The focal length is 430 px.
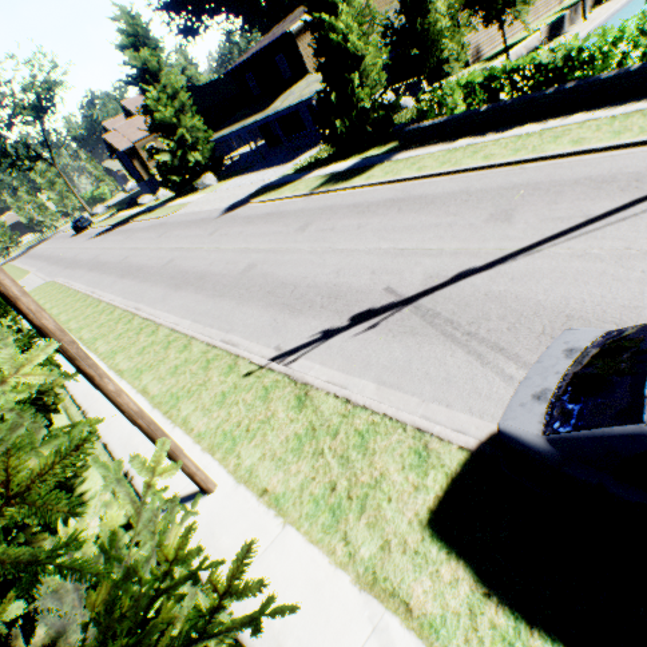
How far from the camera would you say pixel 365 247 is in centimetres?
1175

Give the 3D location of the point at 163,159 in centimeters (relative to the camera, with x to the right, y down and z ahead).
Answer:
(-1362, -1410, 3896)

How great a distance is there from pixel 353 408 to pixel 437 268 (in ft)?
13.3

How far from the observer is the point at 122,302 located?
1898 cm

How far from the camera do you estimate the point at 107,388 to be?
546cm

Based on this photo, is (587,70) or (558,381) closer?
(558,381)

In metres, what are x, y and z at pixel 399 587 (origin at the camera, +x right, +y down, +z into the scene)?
(0.75, 2.60, 4.07)

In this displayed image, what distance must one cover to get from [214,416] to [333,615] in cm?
467

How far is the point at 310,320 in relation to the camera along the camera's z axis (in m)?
9.79

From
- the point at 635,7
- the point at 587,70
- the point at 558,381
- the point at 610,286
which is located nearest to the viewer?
the point at 558,381

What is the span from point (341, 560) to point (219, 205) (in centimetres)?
2653

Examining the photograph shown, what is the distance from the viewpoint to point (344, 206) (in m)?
15.9

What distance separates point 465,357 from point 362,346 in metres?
2.12

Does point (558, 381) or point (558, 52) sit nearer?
point (558, 381)

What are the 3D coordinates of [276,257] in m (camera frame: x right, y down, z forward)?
(-1.53, -2.20, 14.60)

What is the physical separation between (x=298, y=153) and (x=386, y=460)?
30.2m

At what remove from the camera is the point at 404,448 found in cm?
543

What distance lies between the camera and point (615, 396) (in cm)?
306

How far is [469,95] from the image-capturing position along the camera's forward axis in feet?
51.6

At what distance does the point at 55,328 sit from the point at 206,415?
3.75 metres

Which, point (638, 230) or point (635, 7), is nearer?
point (638, 230)

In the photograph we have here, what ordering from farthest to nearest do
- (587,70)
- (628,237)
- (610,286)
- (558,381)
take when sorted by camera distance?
1. (587,70)
2. (628,237)
3. (610,286)
4. (558,381)

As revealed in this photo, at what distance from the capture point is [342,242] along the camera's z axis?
1288 centimetres
